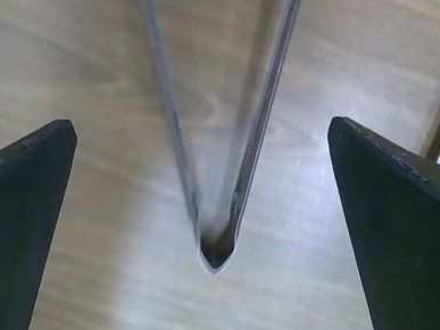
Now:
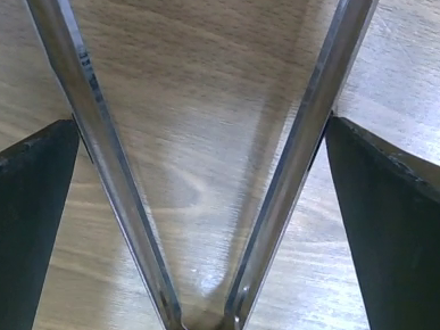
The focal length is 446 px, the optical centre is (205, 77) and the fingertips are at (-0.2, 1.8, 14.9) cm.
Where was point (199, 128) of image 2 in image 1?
[215, 59]
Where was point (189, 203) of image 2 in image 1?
[207, 117]
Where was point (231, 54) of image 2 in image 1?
[234, 6]
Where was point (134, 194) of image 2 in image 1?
[173, 110]
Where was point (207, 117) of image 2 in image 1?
[220, 51]
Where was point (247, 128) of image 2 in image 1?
[244, 58]
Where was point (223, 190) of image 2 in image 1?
[229, 106]
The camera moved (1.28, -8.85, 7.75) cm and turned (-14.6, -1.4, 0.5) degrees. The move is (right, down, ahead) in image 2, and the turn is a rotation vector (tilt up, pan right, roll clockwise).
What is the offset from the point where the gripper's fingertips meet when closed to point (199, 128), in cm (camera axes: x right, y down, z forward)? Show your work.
Same point in image 1: (215, 59)
Lens distortion: small
Without the rotation = (215, 59) rotated by (14.6, 1.4, -0.5) degrees = (226, -59)
Parallax in y = -59 - 128 = -187 px
Pixels from centre = -59 - 77 = -136 px
Depth = (focal length * move down - pixels from centre * move ahead) / parallax = (446 * (-8.85) - (-136) * 7.75) / (-187) = (-3947.1 - (-1054)) / (-187) = -2893.1 / (-187) = 15.5 cm
Right of the camera = (x - centre x) * depth / focal length = (199 - 205) * 15.5 / 446 = -0.2 cm
Down from the camera = (y - centre y) * depth / focal length = (128 - 77) * 15.5 / 446 = 1.8 cm
Offset = (right, down, depth) - fingertips = (-0.2, 1.8, 15.5) - (-0.2, 1.8, 14.9) = (0.0, 0.0, 0.6) cm
Between the fingers? yes
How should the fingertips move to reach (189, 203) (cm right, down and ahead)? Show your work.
Same point in image 1: (207, 117)
Lens distortion: small
Without the rotation = (207, 117) rotated by (14.6, 1.4, -0.5) degrees = (218, 2)
Parallax in y = 2 - 203 = -201 px
Pixels from centre = 2 - 77 = -75 px
Depth = (focal length * move down - pixels from centre * move ahead) / parallax = (446 * (-8.85) - (-75) * 7.75) / (-201) = (-3947.1 - (-581.25)) / (-201) = -3365.85 / (-201) = 16.7 cm
Right of the camera = (x - centre x) * depth / focal length = (189 - 205) * 16.7 / 446 = -0.6 cm
Down from the camera = (y - centre y) * depth / focal length = (203 - 77) * 16.7 / 446 = 4.7 cm
Offset = (right, down, depth) - fingertips = (-0.6, 4.7, 16.7) - (-0.2, 1.8, 14.9) = (-0.4, 2.9, 1.8) cm
Between the fingers? no
